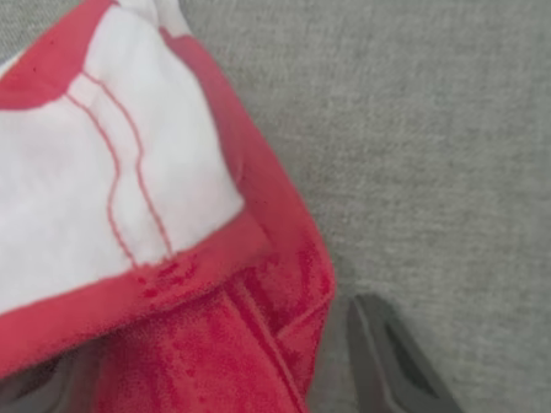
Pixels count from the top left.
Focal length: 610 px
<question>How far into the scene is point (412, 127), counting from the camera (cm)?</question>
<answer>10.0 centimetres</answer>
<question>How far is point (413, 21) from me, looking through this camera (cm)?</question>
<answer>10.7 centimetres</answer>
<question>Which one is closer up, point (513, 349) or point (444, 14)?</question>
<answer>point (513, 349)</answer>
